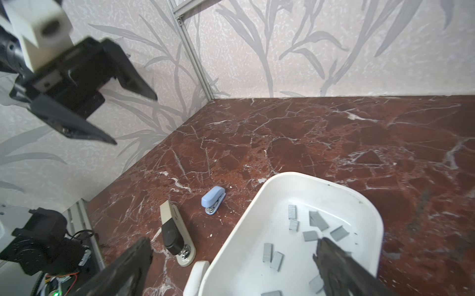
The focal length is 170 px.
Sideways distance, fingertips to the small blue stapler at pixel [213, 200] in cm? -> Left 3.6 cm.
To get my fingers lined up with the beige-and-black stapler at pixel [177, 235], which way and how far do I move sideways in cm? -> Left 9.4 cm.
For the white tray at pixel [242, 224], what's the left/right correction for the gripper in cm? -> Right 2.1 cm.
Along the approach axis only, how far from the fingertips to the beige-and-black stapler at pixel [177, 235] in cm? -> 14.2 cm.
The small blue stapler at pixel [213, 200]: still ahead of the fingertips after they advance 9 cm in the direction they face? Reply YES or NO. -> YES.
